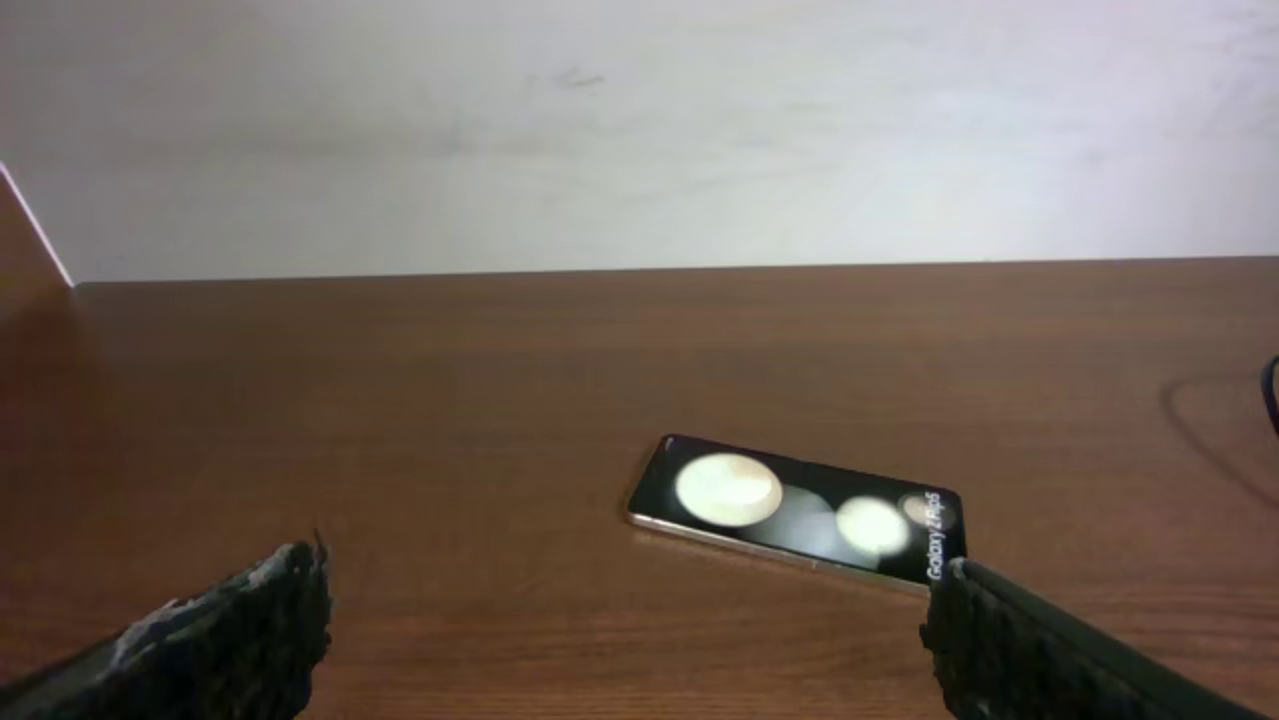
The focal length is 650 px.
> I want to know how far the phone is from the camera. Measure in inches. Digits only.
13.0
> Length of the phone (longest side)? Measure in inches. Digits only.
6.5
